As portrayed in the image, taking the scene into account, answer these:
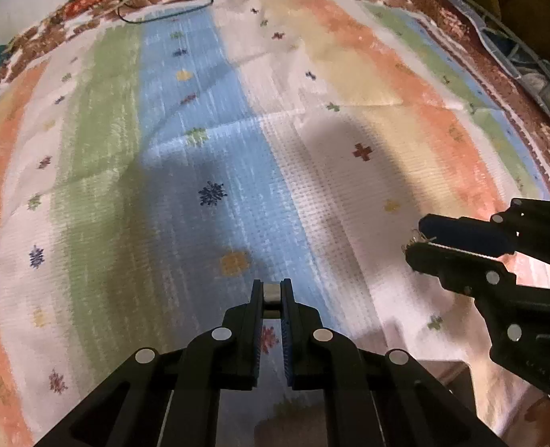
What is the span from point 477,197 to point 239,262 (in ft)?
0.96

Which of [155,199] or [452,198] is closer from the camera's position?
[155,199]

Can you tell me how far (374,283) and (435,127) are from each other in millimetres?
235

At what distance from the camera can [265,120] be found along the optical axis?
0.720 feet

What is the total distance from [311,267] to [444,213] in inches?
6.25

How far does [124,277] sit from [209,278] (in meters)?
0.07

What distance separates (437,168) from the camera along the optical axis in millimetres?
231

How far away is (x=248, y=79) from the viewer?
9.35 inches

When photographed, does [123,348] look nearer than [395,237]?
Yes

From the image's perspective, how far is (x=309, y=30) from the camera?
0.31 metres

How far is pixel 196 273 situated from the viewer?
169mm

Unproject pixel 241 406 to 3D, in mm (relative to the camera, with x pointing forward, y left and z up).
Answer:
(136, 23, -128)

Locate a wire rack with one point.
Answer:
[523,60]

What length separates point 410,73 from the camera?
0.30m

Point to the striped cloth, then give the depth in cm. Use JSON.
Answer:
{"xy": [203, 156], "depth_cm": 20.2}

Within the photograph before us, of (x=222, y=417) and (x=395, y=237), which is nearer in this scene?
(x=222, y=417)

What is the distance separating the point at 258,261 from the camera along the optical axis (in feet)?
0.58

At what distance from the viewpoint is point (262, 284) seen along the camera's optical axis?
0.383ft

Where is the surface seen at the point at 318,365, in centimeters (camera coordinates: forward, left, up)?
(6.7, -1.4, -4.5)
